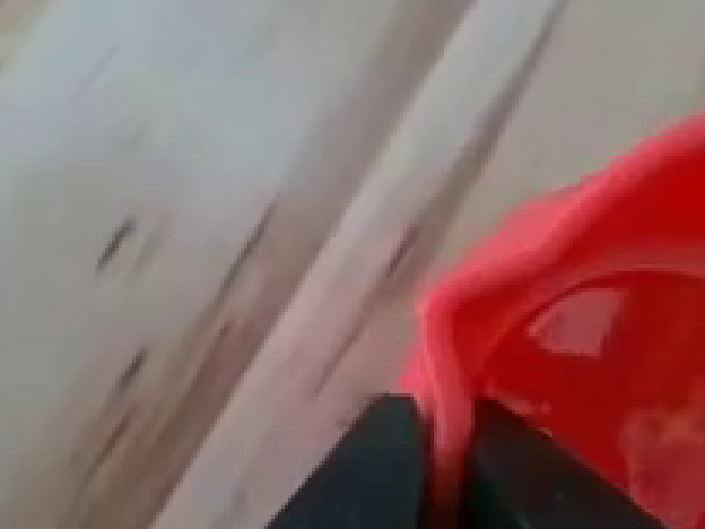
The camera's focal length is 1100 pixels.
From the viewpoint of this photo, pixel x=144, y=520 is 130 mm away.
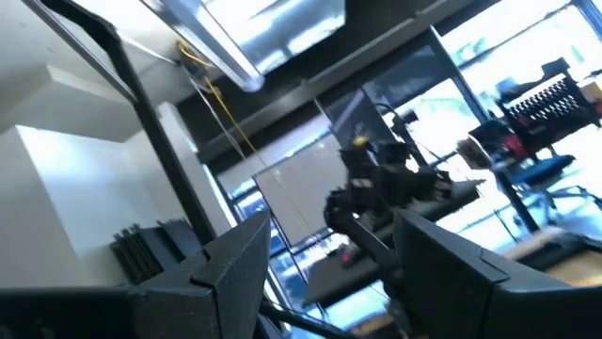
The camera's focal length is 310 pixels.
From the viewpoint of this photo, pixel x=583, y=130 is 2061 mm away.
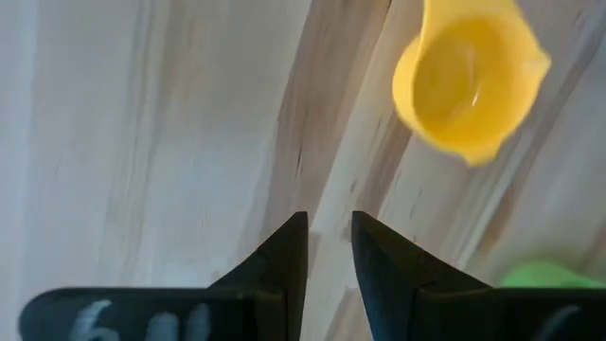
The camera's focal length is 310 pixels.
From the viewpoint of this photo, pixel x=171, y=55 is 172 mm away.
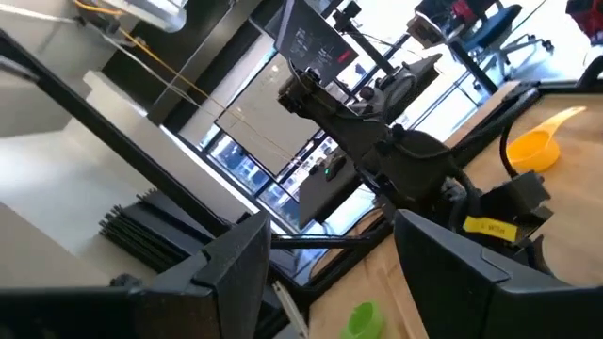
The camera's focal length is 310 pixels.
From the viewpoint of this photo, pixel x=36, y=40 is 2528 mm away.
